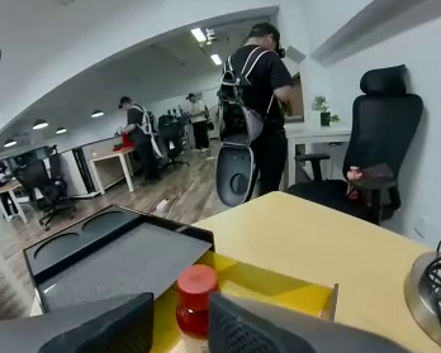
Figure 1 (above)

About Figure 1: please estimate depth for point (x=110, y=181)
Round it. 3.6 m
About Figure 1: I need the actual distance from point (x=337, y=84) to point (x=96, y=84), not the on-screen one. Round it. 5.6 m
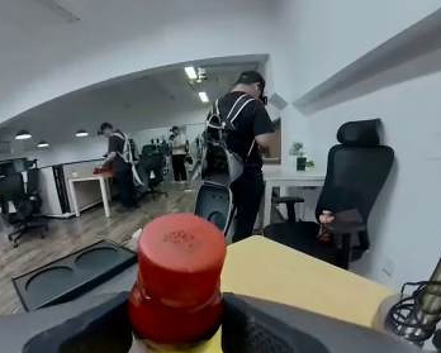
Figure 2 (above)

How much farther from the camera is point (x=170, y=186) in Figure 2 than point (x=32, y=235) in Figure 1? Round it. 3.4 m
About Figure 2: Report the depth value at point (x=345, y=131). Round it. 1.2 m
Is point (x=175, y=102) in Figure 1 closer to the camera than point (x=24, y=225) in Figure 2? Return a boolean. false
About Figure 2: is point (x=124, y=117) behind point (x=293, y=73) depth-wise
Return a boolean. true
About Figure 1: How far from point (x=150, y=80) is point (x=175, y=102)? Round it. 1.1 m
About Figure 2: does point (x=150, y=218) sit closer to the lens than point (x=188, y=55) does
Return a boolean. false
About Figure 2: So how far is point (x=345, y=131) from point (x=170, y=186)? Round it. 4.6 m
